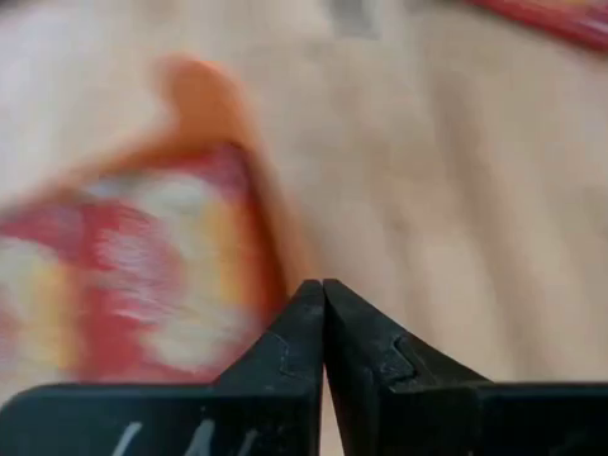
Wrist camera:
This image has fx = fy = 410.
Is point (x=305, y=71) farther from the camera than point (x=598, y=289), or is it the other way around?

Of point (x=305, y=71) and point (x=598, y=289), the one with the larger depth is point (x=305, y=71).

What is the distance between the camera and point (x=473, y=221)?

From where the picture was taken, point (x=473, y=221) is about 10.5 in away.

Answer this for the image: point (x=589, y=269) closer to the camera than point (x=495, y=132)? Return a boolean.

True

